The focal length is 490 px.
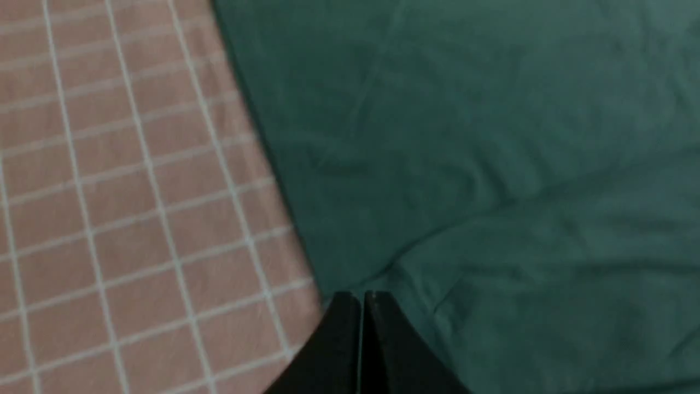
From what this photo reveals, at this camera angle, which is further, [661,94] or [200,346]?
[661,94]

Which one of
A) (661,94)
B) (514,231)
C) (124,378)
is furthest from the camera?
(661,94)

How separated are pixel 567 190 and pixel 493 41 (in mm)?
145

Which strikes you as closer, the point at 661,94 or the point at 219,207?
the point at 219,207

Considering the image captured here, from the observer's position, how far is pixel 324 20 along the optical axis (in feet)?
1.446

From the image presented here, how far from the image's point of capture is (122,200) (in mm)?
346

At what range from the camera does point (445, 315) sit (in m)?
0.321

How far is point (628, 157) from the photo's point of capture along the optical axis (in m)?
0.380

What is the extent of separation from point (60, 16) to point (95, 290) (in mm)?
261

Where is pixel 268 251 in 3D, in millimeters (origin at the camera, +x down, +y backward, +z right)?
(32, -332, -56)

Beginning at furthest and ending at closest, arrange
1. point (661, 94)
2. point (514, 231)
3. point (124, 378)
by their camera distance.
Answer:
point (661, 94), point (514, 231), point (124, 378)

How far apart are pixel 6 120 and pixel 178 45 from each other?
14.2 centimetres

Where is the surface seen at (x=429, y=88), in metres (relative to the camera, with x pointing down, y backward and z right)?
(-0.094, -0.405, 0.063)

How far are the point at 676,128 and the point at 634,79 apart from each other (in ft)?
0.179

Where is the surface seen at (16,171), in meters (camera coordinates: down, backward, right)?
(-0.023, -0.353, -0.239)

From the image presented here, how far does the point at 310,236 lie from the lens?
337 mm

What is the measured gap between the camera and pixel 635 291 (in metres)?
0.330

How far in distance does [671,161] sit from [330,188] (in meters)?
0.263

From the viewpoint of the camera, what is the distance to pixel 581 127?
15.27 inches

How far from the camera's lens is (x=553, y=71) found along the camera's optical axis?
15.97 inches

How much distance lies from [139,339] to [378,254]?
0.159 meters

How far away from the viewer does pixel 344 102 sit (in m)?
0.396
